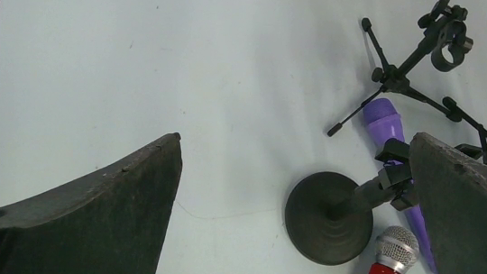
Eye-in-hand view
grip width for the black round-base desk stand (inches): 4.3
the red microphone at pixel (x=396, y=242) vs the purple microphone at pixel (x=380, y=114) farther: purple microphone
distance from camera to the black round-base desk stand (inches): 18.4
